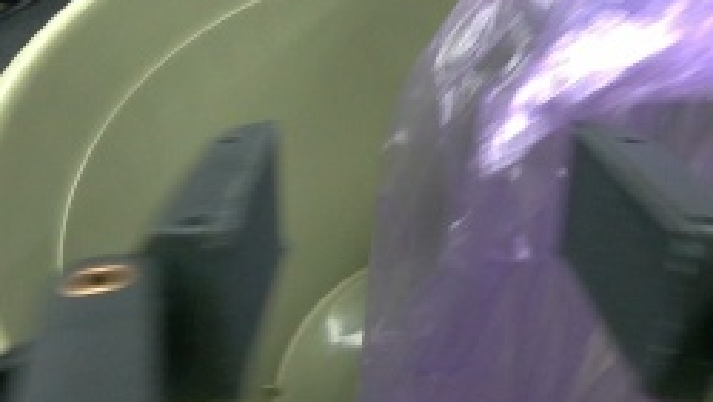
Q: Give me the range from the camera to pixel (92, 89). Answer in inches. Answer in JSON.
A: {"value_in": 7.3}
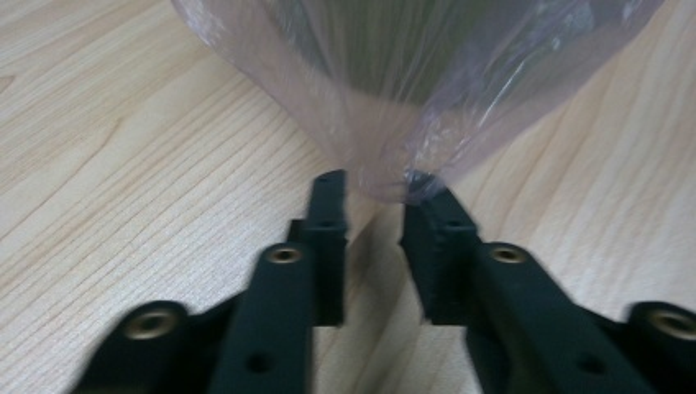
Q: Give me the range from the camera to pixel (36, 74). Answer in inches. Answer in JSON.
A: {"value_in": 6.3}
